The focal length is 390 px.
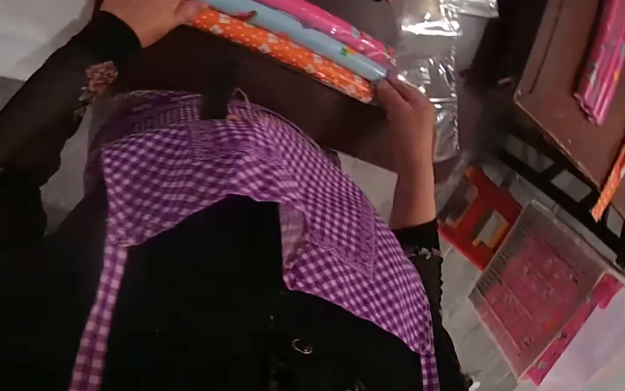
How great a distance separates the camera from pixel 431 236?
1.564 ft

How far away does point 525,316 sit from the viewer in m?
1.116

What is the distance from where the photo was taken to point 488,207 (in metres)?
1.761

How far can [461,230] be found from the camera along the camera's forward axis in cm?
172.2

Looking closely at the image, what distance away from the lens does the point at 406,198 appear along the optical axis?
49.0 centimetres

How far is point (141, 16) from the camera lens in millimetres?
369

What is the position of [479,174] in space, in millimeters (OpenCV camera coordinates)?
(781, -106, 1680)

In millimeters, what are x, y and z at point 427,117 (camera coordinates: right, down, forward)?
(157, -102, 497)

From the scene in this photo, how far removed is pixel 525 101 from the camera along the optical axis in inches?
21.44

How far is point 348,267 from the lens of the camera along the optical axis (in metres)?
0.242

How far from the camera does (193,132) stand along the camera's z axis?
21.2cm

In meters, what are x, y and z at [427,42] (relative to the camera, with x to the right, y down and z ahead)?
(0.186, -0.229, 0.543)
